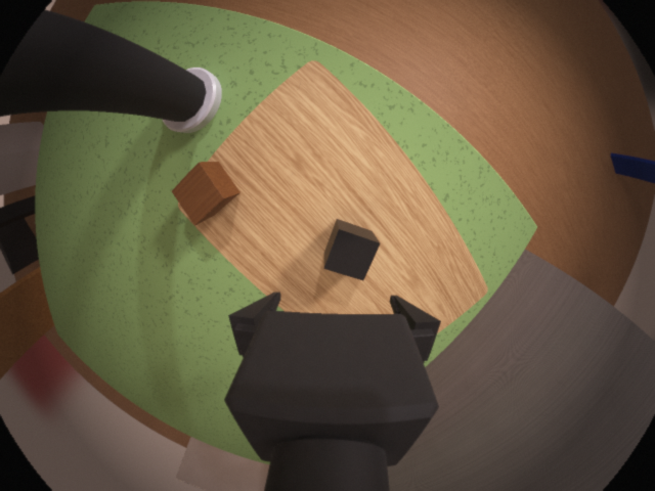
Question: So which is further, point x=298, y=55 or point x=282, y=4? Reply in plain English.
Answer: Point x=282, y=4 is the more distant one.

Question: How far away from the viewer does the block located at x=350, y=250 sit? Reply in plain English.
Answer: Somewhere near 24.7 cm.

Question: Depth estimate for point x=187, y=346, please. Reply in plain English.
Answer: I'd say 36.7 cm.

